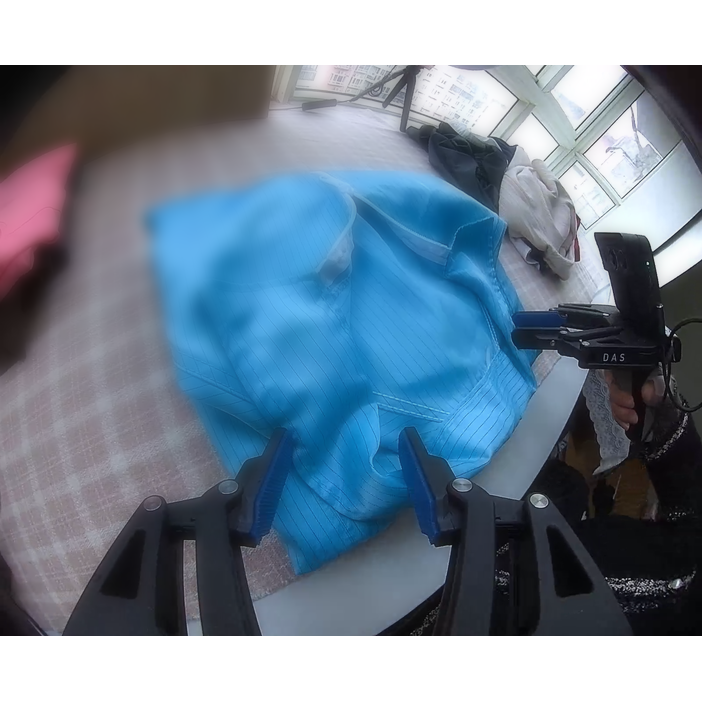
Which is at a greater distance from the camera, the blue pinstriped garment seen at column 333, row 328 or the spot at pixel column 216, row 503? the blue pinstriped garment seen at column 333, row 328
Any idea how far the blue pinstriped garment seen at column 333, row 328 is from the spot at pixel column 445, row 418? approx. 9.1 centimetres
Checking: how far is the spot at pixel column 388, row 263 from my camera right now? approx. 18.4 centimetres
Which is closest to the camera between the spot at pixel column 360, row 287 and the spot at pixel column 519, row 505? the spot at pixel column 519, row 505
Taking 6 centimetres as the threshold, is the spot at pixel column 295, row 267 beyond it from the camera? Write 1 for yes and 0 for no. 1
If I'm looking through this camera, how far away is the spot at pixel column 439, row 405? approx. 16.6 centimetres
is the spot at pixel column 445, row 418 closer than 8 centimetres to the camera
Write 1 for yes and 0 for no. 0
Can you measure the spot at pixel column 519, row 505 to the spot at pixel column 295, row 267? approx. 15.8 centimetres
